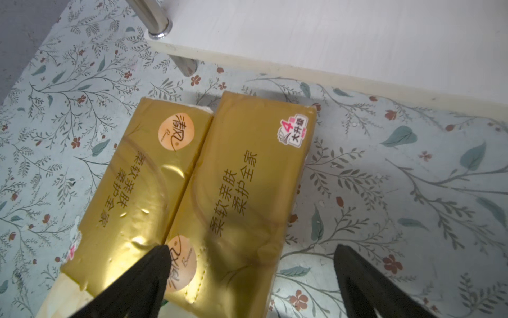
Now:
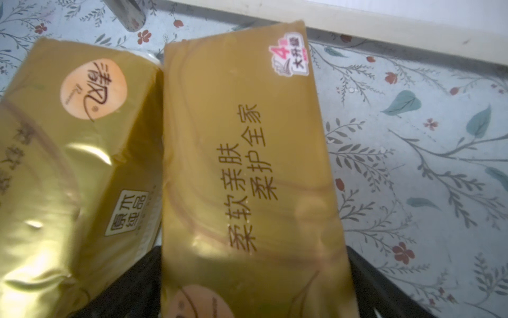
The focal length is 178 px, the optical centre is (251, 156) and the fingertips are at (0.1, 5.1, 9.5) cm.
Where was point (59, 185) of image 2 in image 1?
[157, 189]
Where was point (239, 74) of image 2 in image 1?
[255, 131]
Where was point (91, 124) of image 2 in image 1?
[174, 153]
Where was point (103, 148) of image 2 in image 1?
[180, 168]
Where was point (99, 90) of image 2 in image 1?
[179, 132]
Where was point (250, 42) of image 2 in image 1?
[271, 111]
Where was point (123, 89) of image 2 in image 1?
[192, 131]
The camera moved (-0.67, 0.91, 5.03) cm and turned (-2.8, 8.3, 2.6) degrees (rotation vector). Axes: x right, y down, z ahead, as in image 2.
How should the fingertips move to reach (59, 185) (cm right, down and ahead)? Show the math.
Same point in image 1: (157, 189)
Lens distortion: small
Corrected for the turn = (157, 189) rotated by (2.8, -8.3, -2.6) degrees = (124, 188)
Disparity in x = 124 - 59 = 65 px
Pixels from centre = 124 - 251 = -127 px
Depth = (focal length * move right - pixels from centre * move ahead) / disparity = (178 * (-0.67) - (-127) * 5.03) / 65 = (-119.26 - (-638.81)) / 65 = 519.55 / 65 = 8.0 cm
Right of the camera = (x - centre x) * depth / focal length = (59 - 251) * 8.0 / 178 = -8.6 cm
Down from the camera = (y - centre y) * depth / focal length = (185 - 156) * 8.0 / 178 = 1.3 cm
From the fingertips = (right, down, depth) - fingertips = (-8.6, 1.3, 8.0) - (0.1, 5.1, 9.5) = (-8.7, -3.8, -1.5) cm
Between the fingers? no
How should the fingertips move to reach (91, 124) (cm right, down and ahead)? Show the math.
Same point in image 1: (174, 153)
Lens distortion: small
Corrected for the turn = (174, 153) rotated by (2.8, -8.3, -2.6) degrees = (141, 148)
Disparity in x = 141 - 91 = 50 px
Pixels from centre = 141 - 251 = -110 px
Depth = (focal length * move right - pixels from centre * move ahead) / disparity = (178 * (-0.67) - (-110) * 5.03) / 50 = (-119.26 - (-553.3)) / 50 = 434.04 / 50 = 8.7 cm
Right of the camera = (x - centre x) * depth / focal length = (91 - 251) * 8.7 / 178 = -7.8 cm
Down from the camera = (y - centre y) * depth / focal length = (124 - 156) * 8.7 / 178 = -1.6 cm
From the fingertips = (right, down, depth) - fingertips = (-7.8, -1.6, 8.7) - (0.1, 5.1, 9.5) = (-7.9, -6.7, -0.8) cm
Between the fingers? no
